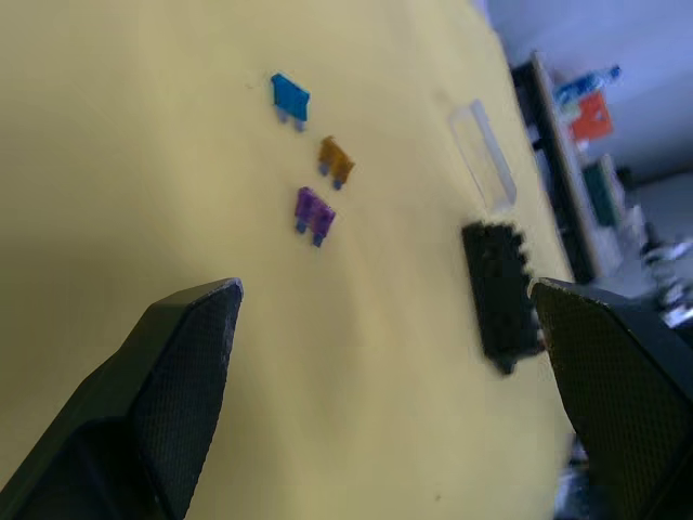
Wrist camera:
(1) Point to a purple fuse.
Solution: [313, 213]
